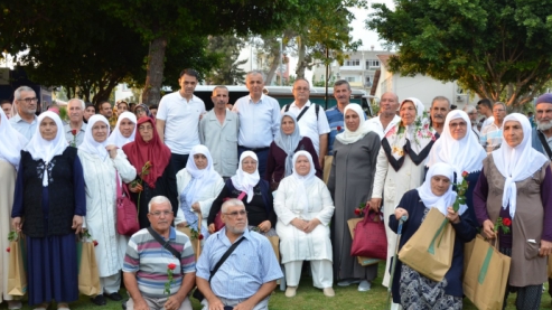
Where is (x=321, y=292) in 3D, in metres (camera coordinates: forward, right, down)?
(6.62, 0.49, 1.48)

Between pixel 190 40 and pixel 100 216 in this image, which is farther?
pixel 190 40

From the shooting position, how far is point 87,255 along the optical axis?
6.01 meters

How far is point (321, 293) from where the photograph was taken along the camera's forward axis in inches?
259

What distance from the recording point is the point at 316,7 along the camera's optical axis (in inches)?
706

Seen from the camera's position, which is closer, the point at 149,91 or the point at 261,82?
the point at 261,82

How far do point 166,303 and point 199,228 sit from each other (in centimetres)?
141

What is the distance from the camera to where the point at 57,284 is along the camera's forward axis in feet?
19.0

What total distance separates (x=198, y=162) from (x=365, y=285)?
7.39 ft

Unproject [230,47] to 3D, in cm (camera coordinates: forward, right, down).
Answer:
(5234, -388, -907)

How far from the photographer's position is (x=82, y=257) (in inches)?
236

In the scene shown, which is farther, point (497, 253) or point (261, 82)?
point (261, 82)

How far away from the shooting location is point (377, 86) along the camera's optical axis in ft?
243

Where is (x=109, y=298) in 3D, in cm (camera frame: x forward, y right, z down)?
(637, -173, 149)

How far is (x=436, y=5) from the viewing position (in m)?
23.7

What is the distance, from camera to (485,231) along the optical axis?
4.98 metres

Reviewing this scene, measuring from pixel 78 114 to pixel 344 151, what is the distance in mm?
3174

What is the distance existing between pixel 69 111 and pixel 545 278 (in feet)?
17.8

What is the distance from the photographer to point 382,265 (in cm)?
778

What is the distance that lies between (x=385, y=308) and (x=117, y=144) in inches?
137

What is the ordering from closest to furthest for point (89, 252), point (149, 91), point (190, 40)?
1. point (89, 252)
2. point (149, 91)
3. point (190, 40)

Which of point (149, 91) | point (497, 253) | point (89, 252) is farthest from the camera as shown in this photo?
point (149, 91)

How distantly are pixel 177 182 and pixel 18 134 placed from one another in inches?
68.8
